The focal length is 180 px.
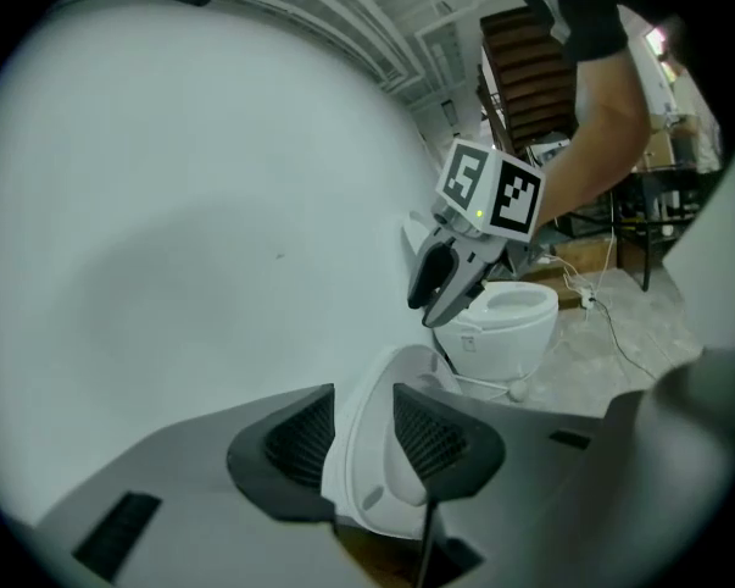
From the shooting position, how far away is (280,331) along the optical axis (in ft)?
1.207

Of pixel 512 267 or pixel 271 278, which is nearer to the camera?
pixel 512 267

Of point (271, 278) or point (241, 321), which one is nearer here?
point (241, 321)

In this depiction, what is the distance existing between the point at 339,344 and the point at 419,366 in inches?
9.14

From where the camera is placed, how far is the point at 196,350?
23.6 cm

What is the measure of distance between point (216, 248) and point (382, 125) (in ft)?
4.888

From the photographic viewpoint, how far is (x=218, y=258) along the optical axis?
0.949ft

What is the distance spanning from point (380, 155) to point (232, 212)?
96.1cm

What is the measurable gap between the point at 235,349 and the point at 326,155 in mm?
679

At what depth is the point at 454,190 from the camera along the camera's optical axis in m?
0.159

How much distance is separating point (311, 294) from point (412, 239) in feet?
1.863

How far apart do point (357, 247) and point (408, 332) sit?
43.7cm

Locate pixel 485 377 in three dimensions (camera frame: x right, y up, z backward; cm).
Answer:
(65.9, -46.6, -87.5)

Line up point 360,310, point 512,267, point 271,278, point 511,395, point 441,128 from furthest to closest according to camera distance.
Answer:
point 441,128, point 511,395, point 360,310, point 271,278, point 512,267

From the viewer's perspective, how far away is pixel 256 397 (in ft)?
0.981

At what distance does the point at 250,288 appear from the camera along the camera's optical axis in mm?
332

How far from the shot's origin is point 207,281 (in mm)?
269

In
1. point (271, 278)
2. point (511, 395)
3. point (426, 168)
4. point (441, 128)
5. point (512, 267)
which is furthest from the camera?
point (441, 128)

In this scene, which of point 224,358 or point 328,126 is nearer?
point 224,358

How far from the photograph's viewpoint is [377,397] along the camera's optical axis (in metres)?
0.244

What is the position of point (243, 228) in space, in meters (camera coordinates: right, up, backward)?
(-0.263, 0.139, -0.332)

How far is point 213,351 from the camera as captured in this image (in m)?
0.259

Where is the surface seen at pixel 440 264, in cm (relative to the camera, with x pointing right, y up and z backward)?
(9.6, 3.9, -23.0)
